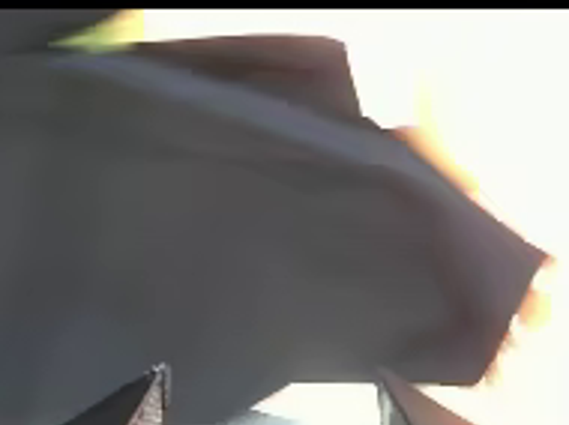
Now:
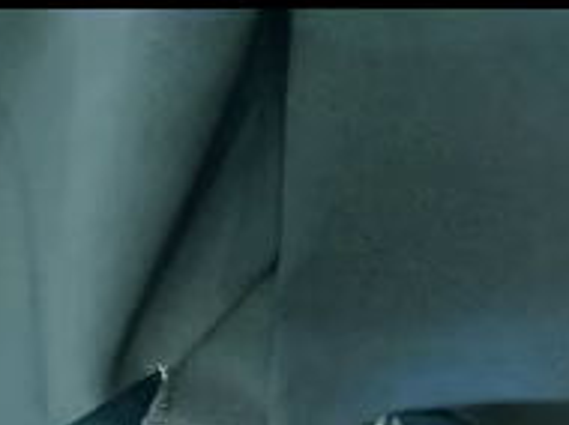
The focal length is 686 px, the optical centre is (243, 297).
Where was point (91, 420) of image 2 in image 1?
on the gripper
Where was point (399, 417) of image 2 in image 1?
on the gripper
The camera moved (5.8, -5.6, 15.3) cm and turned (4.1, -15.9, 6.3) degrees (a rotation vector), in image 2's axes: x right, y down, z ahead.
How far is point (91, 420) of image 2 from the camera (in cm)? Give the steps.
Same point in image 1: it moves with the camera, so can't triangulate
Estimated depth ≈ 13.3 cm
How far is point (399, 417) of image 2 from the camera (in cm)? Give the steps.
Same point in image 1: it moves with the camera, so can't triangulate
Estimated depth ≈ 13.8 cm
